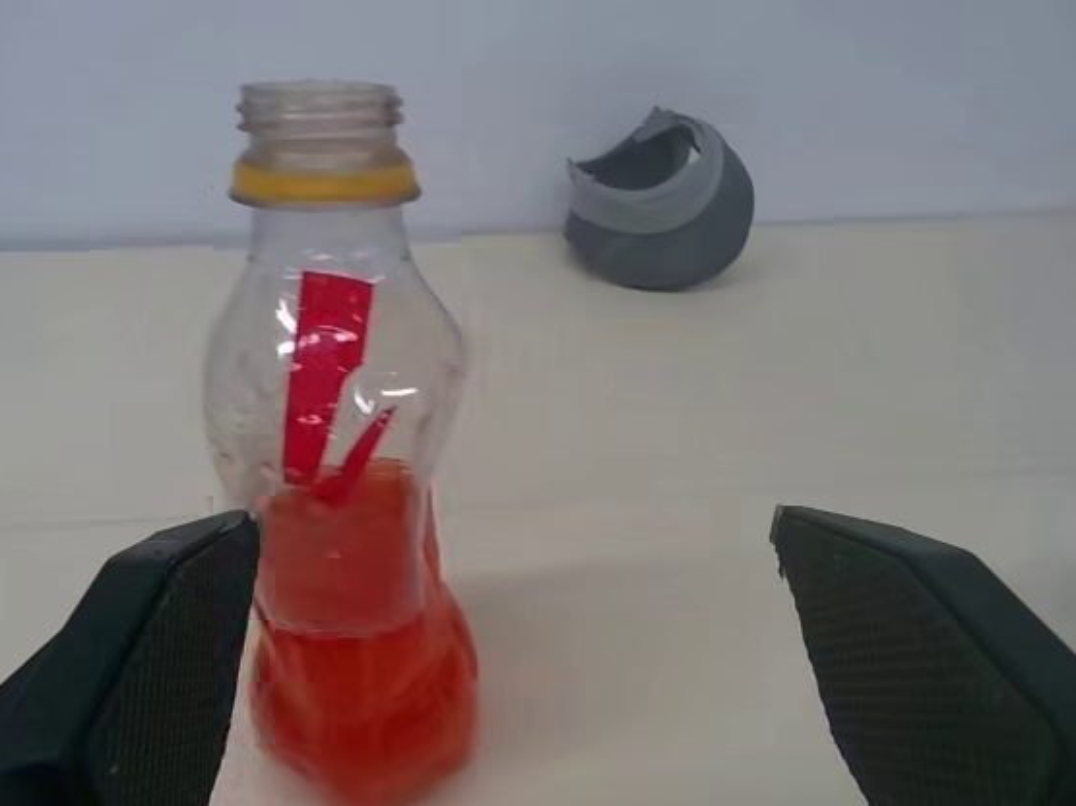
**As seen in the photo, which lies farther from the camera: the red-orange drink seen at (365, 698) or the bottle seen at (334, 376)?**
It would be the red-orange drink.

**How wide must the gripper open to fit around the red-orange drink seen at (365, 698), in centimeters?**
Looks like 4.9 cm.

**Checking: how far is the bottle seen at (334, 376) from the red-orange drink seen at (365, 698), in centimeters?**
Looks like 7.1 cm.

